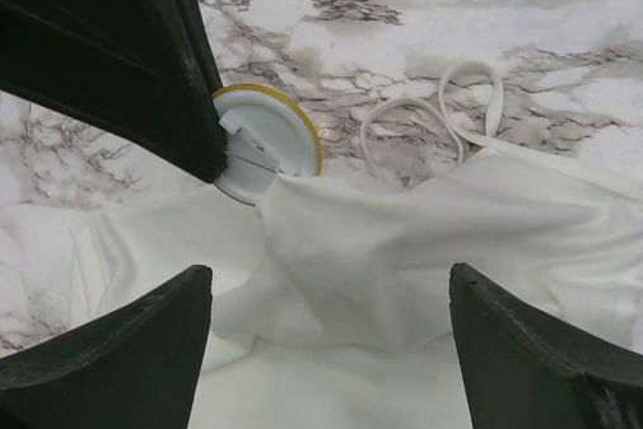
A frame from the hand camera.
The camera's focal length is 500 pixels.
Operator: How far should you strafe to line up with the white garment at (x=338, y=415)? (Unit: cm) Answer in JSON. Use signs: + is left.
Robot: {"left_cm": -0.1}
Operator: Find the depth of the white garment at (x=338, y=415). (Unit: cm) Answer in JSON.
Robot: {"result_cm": 24.6}
